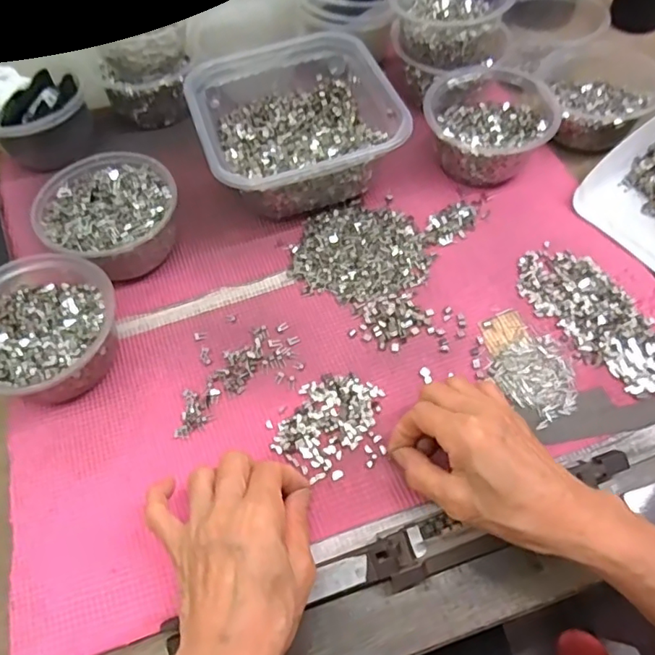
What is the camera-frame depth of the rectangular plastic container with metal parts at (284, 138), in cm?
51.5
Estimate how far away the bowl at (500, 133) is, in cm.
51.4
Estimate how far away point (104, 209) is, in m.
0.45
